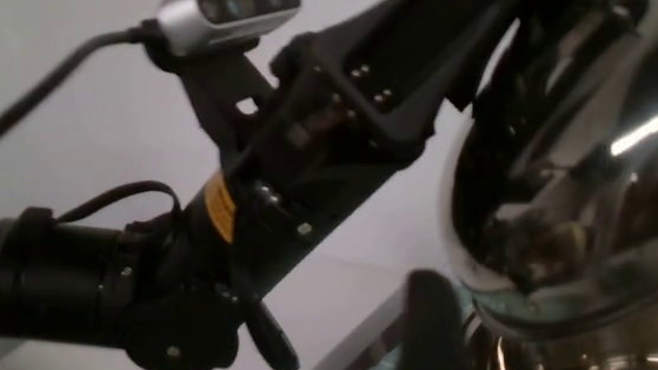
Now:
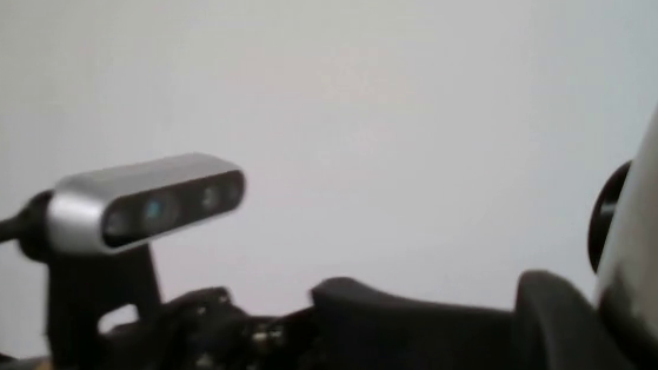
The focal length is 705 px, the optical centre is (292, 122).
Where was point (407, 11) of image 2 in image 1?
out of view
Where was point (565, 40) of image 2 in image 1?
out of view
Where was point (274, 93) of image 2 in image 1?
out of view
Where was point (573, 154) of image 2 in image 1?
out of view
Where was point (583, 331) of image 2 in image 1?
on the gripper
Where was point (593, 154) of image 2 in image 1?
out of view
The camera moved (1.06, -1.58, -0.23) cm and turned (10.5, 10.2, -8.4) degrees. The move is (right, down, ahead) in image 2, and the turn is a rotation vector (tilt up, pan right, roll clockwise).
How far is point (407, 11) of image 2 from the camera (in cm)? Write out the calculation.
In image 1: out of view, so can't triangulate
Estimated depth: about 69.0 cm
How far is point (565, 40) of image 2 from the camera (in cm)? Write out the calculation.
In image 1: out of view, so can't triangulate
Estimated depth: about 65.0 cm
